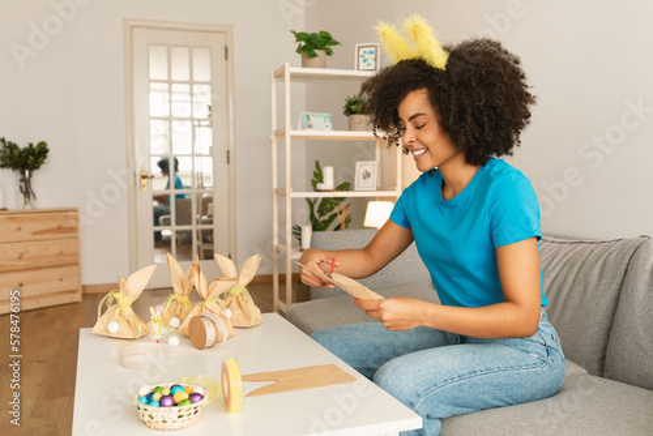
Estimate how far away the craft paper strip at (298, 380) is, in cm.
125.6
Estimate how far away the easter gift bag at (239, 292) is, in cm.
169.4
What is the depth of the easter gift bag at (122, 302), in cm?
159.8
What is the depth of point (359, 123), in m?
3.91
